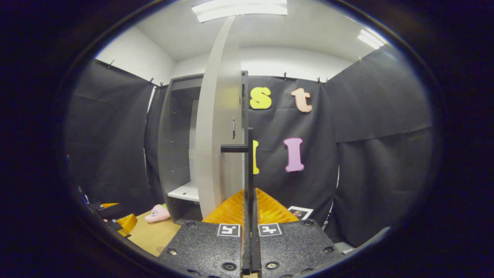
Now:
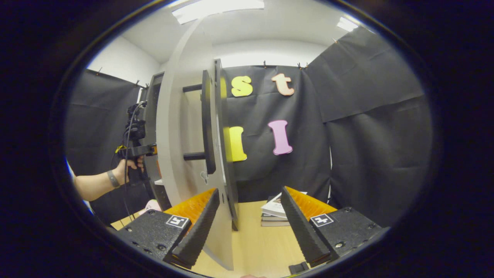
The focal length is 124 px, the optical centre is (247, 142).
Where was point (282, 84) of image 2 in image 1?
[301, 100]
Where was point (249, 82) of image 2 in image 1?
[268, 95]
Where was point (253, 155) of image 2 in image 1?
[265, 170]
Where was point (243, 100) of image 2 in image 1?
[261, 113]
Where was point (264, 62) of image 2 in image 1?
[284, 74]
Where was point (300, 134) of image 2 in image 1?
[312, 152]
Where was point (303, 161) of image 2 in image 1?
[312, 178]
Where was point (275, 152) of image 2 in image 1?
[287, 169]
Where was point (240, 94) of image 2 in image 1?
[258, 106]
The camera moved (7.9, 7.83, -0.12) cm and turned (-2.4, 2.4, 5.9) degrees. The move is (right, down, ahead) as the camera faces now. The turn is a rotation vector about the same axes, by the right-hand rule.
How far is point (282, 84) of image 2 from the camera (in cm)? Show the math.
In image 1: (301, 100)
Lens distortion: too large to triangulate
Depth ~ 100.5 cm
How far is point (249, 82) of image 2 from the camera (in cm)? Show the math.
In image 1: (268, 95)
Lens distortion: too large to triangulate
Depth ~ 103.2 cm
